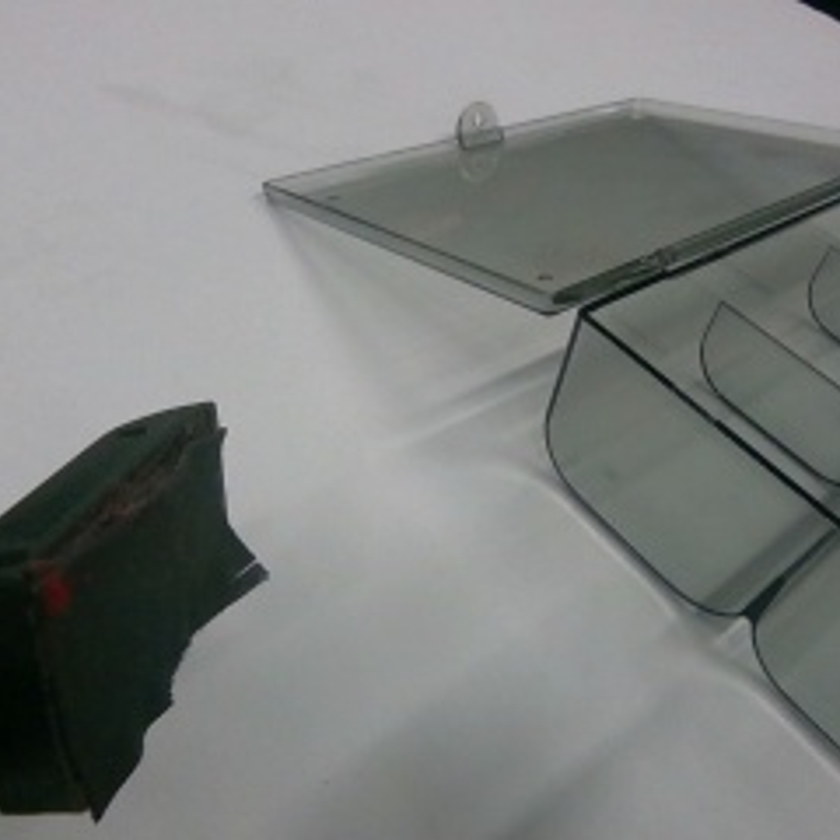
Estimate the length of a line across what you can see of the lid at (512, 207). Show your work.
Actual span ≈ 15.0 cm
Edge pixels: (303, 213), (828, 200)
Span in pixels = √((828 − 303)² + (213 − 200)²) = 525 px
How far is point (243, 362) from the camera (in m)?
0.188
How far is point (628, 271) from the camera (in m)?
0.164
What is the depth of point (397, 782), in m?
0.128
